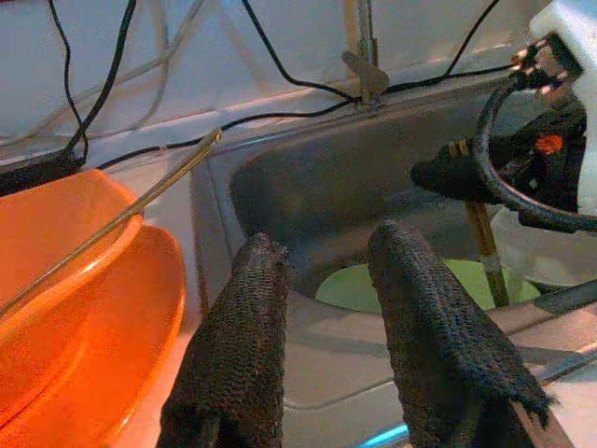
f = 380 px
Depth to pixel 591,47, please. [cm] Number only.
14.6
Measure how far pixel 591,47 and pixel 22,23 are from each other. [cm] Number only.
50.5
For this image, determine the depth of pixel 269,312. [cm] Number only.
6.9
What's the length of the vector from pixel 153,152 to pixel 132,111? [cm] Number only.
5.9
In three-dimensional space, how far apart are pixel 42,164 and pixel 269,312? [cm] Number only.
46.7
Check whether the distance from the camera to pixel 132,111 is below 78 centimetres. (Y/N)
Y
